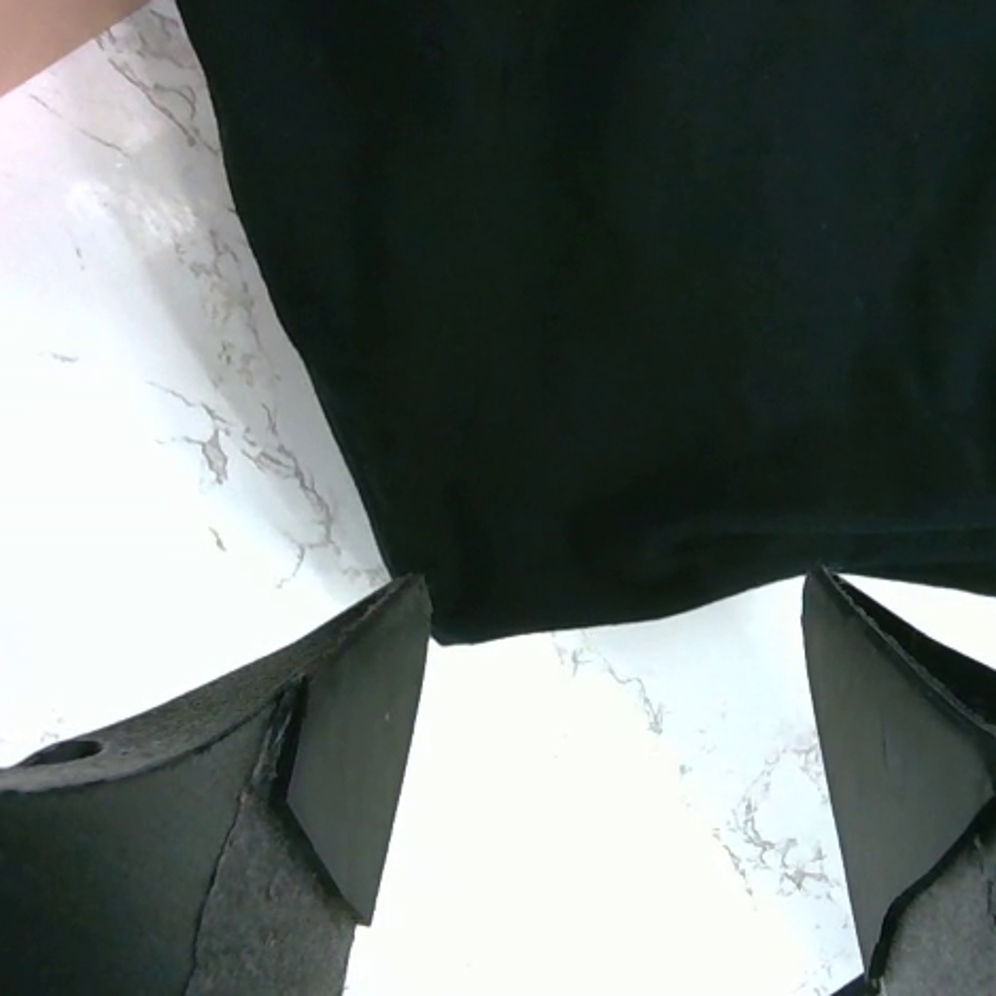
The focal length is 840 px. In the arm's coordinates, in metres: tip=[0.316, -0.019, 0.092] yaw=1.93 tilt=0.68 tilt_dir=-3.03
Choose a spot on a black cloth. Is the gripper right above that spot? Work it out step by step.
Black cloth: at (687, 289)
Where the gripper would land: (562, 501)
Offset right in the picture ≈ 0.034 m
Offset up in the picture ≈ 0.054 m
Picture right, in the arm's axes = (cos(yaw), sin(yaw)) = (cos(1.93), sin(1.93)) = (-0.352, 0.936)
Picture up, in the arm's axes = (-sin(yaw), cos(yaw)) = (-0.936, -0.352)
Move = offset right * picture right + offset up * picture up = 0.034 * (-0.352, 0.936) + 0.054 * (-0.936, -0.352) = (-0.063, 0.013) m
New position = tip + move = (0.316, -0.019) + (-0.063, 0.013) = (0.253, -0.006) m
Distance to move = sqrt((-0.063)^2 + 0.013^2) = 0.064 m
Lined up (within 0.02 m)? 0.064 >= 0.02, so no
